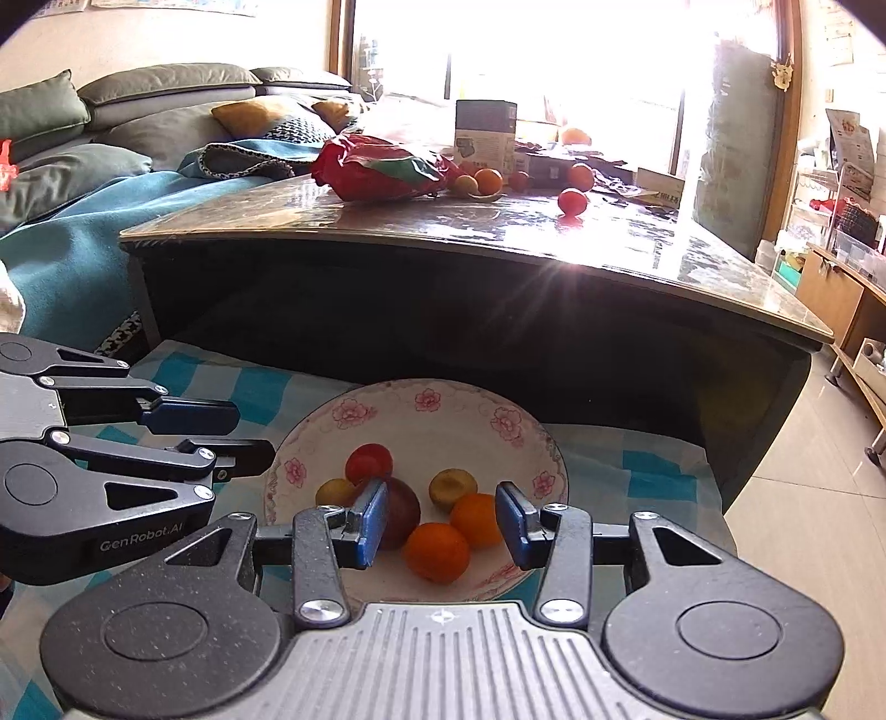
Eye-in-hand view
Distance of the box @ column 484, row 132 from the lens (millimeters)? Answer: 472 millimeters
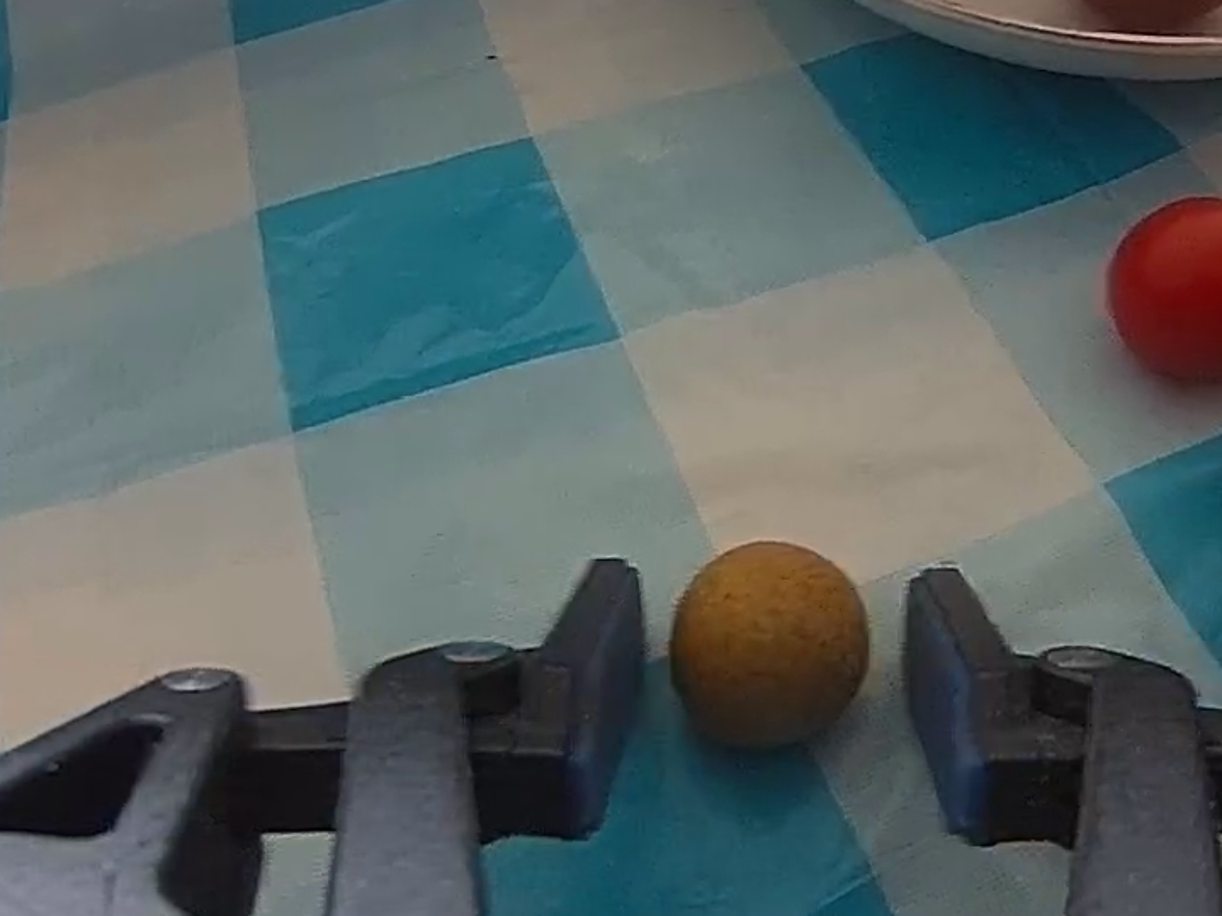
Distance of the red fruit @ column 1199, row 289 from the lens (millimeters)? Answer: 179 millimeters
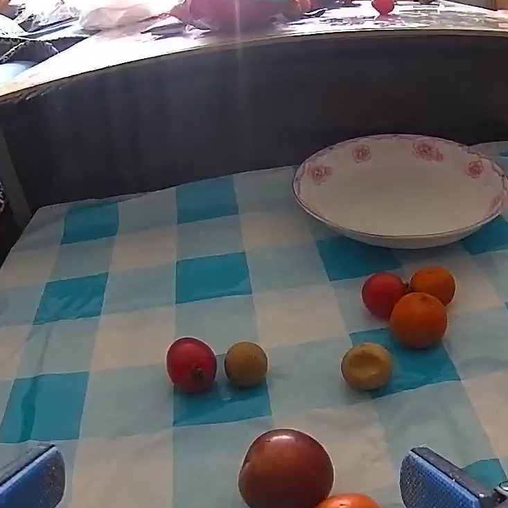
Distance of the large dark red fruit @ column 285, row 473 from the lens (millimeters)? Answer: 209 millimeters
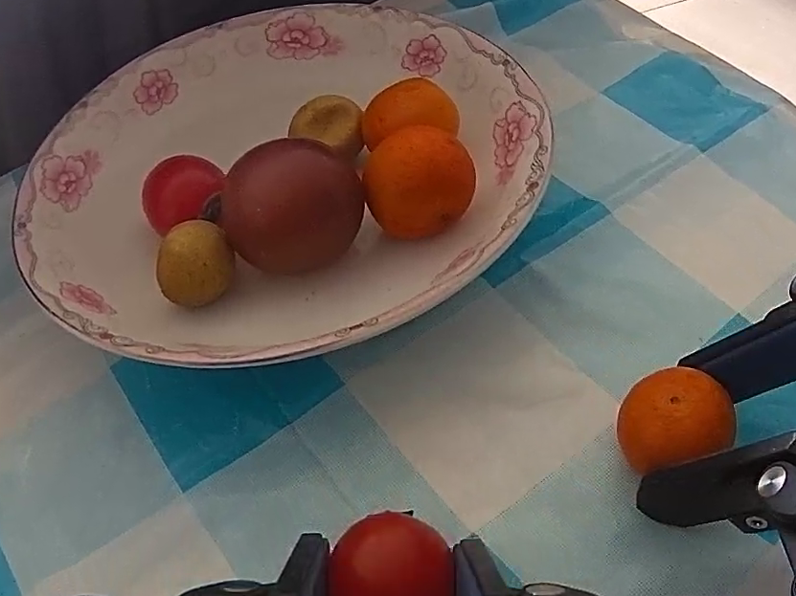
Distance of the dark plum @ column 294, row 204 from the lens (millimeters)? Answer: 186 millimeters
